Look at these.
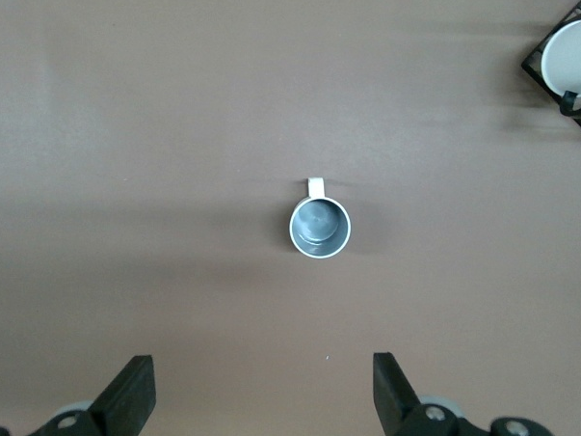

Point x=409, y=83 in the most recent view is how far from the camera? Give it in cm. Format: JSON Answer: {"estimate_cm": 56.5}
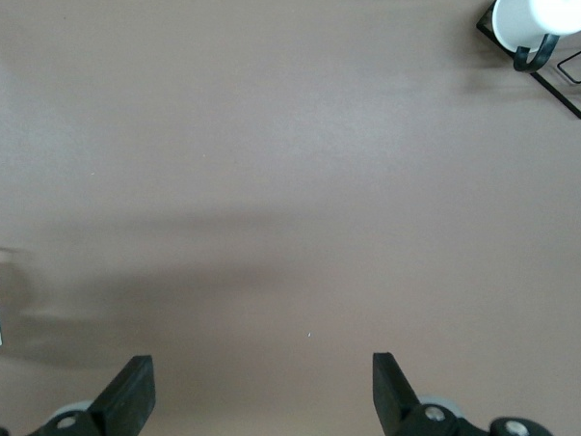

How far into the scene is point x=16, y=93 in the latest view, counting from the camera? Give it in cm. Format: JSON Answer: {"estimate_cm": 57.3}
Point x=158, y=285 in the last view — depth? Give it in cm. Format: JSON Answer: {"estimate_cm": 61.8}
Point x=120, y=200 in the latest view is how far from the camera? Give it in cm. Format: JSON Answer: {"estimate_cm": 59.7}
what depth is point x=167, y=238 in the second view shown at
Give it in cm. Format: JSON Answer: {"estimate_cm": 60.6}
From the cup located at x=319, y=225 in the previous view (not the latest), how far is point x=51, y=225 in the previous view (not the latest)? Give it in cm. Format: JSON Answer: {"estimate_cm": 43.5}
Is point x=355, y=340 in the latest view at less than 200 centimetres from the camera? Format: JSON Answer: {"estimate": true}
